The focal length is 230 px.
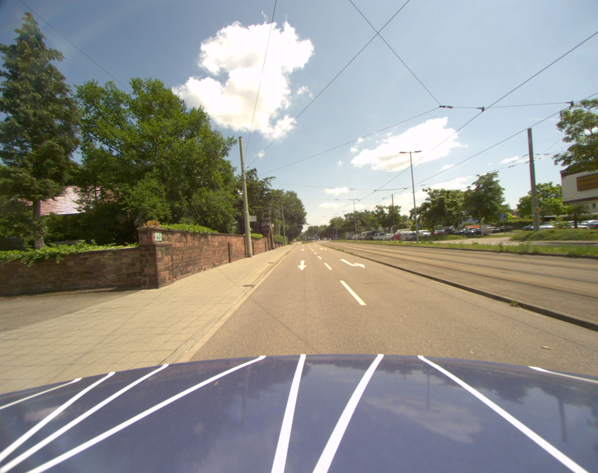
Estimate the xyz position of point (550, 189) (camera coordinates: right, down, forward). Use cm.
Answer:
(4732, -885, 4214)

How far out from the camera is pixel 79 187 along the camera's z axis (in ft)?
73.3

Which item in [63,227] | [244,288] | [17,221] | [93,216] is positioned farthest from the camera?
[63,227]

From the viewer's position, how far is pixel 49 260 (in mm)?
8068

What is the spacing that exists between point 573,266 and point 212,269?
1540cm

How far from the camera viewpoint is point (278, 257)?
19.4 m

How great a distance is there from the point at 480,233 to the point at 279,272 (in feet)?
128

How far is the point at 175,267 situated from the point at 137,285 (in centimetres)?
138

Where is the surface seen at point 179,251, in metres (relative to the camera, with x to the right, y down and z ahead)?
(-4.90, 0.63, 9.51)

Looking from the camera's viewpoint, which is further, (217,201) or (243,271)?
(217,201)

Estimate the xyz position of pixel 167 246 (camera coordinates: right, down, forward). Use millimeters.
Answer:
(-4894, 371, 8663)

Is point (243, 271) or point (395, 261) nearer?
point (243, 271)

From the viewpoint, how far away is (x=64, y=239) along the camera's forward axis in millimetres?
27589

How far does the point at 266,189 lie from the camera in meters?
33.6

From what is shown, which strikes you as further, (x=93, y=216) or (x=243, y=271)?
(x=93, y=216)

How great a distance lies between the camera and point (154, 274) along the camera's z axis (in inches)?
304

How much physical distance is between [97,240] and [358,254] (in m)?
24.7

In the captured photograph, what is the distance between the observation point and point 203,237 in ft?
39.2

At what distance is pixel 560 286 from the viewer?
5.67 m

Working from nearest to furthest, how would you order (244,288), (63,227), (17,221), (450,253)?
(244,288)
(17,221)
(450,253)
(63,227)

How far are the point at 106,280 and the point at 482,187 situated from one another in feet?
148

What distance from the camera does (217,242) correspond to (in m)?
13.7

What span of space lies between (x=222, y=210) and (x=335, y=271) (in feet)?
62.3
